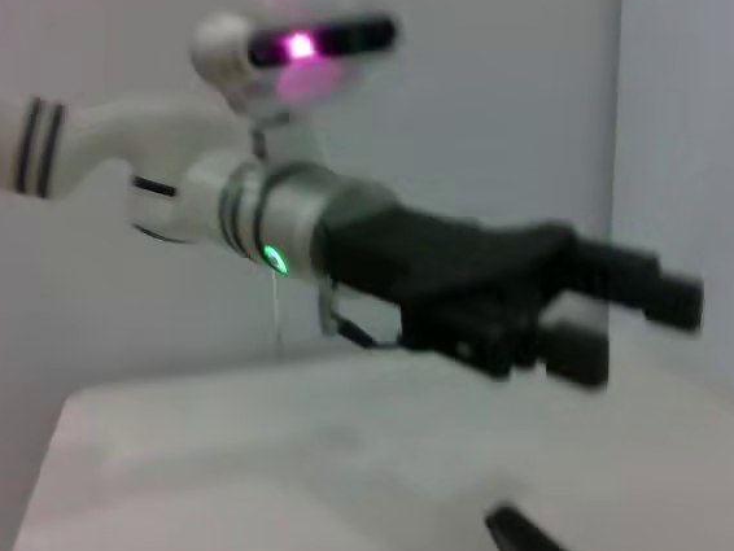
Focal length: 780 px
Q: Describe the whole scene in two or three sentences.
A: A pale robot arm comes in from the left, with a black gripper on its end and a dark bar-shaped device with a glowing pink light mounted above. It hangs over a white table in front of plain greyish walls. The image is blurry, and a dark tip pokes in at the bottom edge.
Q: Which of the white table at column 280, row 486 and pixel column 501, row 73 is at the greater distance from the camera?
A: pixel column 501, row 73
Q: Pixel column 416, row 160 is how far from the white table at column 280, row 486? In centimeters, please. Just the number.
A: 33.6
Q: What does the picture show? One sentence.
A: A light-coloured robot arm with a black gripper reaches over a white table.
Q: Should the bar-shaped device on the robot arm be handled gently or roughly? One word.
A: Gently
